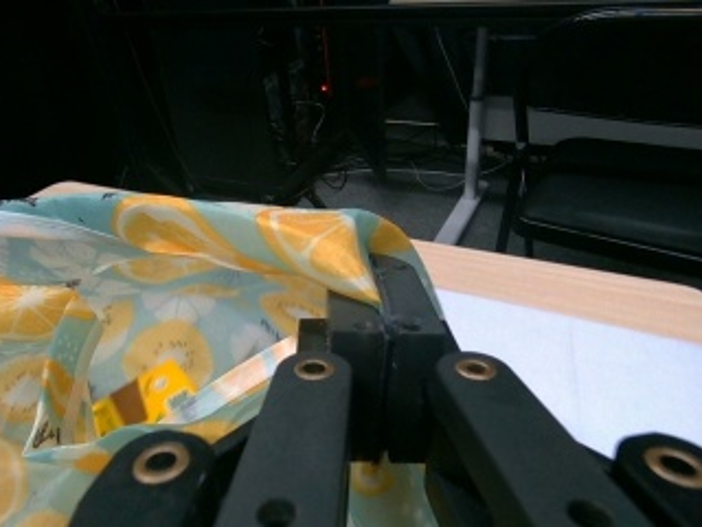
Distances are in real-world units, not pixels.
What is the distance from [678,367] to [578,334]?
6.0 centimetres

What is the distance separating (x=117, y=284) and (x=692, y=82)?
0.865 metres

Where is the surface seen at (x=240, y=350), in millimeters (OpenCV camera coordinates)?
(-39, 31, 167)

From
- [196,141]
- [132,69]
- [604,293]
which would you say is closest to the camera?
[604,293]

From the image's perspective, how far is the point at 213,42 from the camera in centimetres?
147.2

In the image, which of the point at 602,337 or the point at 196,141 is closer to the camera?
the point at 602,337

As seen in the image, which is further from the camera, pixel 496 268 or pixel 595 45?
pixel 595 45

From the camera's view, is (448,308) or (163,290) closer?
(163,290)

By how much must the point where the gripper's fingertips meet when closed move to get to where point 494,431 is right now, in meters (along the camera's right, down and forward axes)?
(0.015, 0.014, -0.054)

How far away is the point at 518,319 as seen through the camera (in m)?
0.361

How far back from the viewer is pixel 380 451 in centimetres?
8.4

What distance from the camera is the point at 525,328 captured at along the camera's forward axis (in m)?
0.352

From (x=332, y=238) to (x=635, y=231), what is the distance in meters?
0.897

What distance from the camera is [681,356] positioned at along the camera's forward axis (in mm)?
322

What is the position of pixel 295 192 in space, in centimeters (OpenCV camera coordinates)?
(-22.3, -28.1, 187.5)

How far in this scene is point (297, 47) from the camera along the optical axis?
6.356 feet

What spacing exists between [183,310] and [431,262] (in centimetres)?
30.6

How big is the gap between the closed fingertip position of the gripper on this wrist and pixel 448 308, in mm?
273

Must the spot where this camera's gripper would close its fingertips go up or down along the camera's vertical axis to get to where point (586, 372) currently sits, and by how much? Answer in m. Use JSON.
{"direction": "down", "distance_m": 0.064}

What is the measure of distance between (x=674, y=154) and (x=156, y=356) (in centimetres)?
116.2

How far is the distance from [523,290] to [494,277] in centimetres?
2.8

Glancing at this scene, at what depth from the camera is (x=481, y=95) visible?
1530 mm

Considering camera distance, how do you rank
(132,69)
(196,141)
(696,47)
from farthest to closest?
(196,141), (132,69), (696,47)

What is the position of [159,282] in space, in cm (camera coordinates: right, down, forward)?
(-7.3, 0.7, 17.6)

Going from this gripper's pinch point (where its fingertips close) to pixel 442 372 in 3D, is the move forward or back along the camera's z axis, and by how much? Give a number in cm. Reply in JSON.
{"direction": "back", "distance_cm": 4.2}

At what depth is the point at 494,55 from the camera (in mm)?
1469

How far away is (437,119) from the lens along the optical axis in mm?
2077
